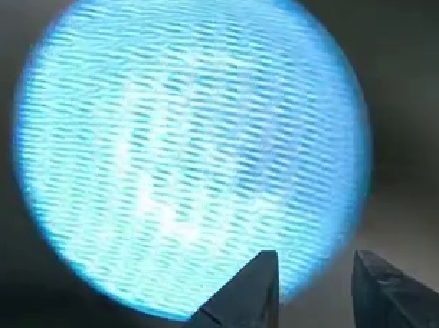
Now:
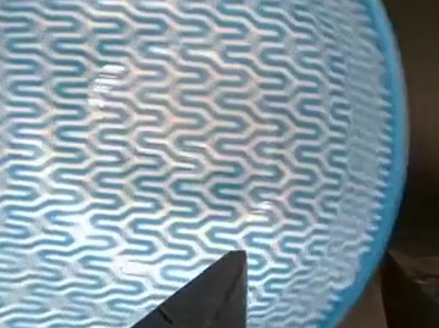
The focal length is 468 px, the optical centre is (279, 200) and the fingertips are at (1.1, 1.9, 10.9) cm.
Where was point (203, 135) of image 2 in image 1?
[233, 143]
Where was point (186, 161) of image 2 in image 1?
[220, 160]
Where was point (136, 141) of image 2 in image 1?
[187, 143]
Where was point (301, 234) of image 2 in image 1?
[299, 220]
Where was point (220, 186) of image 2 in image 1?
[243, 179]
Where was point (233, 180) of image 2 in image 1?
[252, 175]
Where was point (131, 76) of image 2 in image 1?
[186, 97]
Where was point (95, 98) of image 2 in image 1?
[161, 109]
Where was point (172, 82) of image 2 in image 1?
[214, 104]
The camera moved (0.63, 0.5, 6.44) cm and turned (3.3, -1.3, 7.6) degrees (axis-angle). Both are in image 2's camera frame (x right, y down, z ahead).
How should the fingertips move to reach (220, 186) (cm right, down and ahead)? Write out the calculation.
In image 1: (243, 179)
Lens distortion: small
Corrected for the turn = (243, 179) rotated by (-3.3, 1.3, -7.6) degrees = (253, 210)
Disparity in x = 253 − 220 = 33 px
Pixels from centre = 253 − 279 = -26 px
Depth = (focal length × move right − pixels from centre × move ahead) ÷ disparity = (468 × 0.63 − (-26) × 6.44) ÷ 33 = (294.84 − (-167.44)) ÷ 33 = 462.28 ÷ 33 = 14.0 cm
Right of the camera = (x − centre x) × depth ÷ focal length = (220 − 279) × 14.0 ÷ 468 = -1.8 cm
Down from the camera = (y − centre y) × depth ÷ focal length = (186 − 200) × 14.0 ÷ 468 = -0.4 cm
Offset = (right, down, depth) − fingertips = (-1.8, -0.4, 14.0) − (1.1, 1.9, 10.9) = (-2.9, -2.3, 3.1) cm
Between the fingers? no
